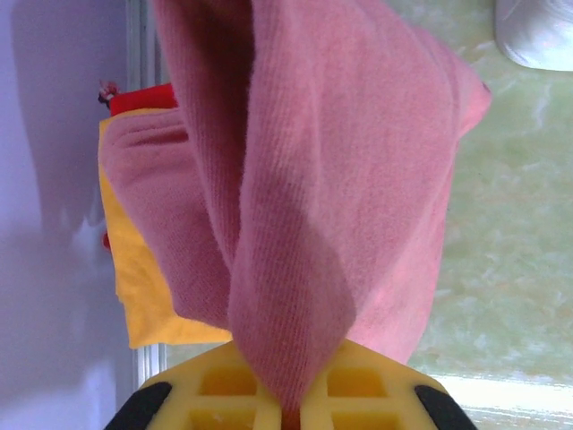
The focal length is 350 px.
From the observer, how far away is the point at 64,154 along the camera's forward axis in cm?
35.9

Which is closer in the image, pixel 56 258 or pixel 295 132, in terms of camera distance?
pixel 295 132

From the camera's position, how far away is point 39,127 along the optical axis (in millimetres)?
331

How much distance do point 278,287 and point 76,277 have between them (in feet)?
1.275

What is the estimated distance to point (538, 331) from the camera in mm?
334

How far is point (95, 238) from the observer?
1.327 ft

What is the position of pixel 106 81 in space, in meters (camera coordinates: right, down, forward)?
(-0.216, -0.161, 0.420)

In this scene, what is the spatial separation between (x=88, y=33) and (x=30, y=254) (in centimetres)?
24.9

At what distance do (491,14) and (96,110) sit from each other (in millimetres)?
431

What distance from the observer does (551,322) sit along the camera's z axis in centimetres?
33.2

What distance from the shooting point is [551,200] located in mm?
331

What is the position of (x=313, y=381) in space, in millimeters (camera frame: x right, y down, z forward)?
(5, 31, 64)

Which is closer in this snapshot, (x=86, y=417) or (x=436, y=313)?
(x=436, y=313)

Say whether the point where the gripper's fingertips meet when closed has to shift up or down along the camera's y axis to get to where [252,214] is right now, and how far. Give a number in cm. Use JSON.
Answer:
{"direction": "up", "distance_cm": 3.0}

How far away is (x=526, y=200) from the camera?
33.5cm

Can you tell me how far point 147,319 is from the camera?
0.309 metres

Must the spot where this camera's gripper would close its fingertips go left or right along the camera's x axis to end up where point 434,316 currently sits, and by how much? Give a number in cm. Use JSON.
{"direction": "right", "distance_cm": 14.8}

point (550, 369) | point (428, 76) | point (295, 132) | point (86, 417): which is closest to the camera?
point (295, 132)

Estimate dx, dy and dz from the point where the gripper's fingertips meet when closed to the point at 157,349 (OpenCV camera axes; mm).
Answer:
(-157, 133, 327)

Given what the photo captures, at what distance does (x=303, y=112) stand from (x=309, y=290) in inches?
1.28

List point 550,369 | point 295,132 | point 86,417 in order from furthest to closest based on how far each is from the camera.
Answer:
point 86,417, point 550,369, point 295,132

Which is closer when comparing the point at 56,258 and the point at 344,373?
the point at 344,373

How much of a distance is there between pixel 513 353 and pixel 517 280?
0.071 metres

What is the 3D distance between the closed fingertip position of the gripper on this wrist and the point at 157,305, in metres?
0.245

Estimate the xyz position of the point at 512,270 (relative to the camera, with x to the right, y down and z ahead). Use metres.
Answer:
(0.219, 0.054, 0.338)

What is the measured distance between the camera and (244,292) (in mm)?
66

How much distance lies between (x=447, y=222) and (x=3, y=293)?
0.409 metres
